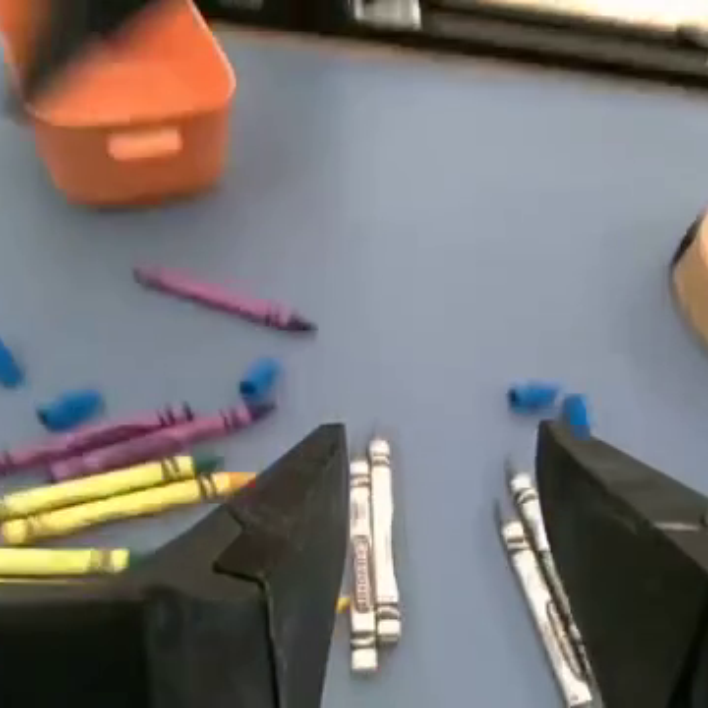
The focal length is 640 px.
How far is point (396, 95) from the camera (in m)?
0.452
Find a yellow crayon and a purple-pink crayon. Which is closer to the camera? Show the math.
Yellow crayon: at (59, 522), depth ≈ 23.0 cm
Purple-pink crayon: at (174, 284), depth ≈ 30.8 cm
Comparison: 23.0 < 30.8
Closer to the camera: yellow crayon
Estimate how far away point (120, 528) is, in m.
0.238
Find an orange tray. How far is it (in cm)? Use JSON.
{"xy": [130, 118], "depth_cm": 29.3}
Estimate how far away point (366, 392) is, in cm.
29.2
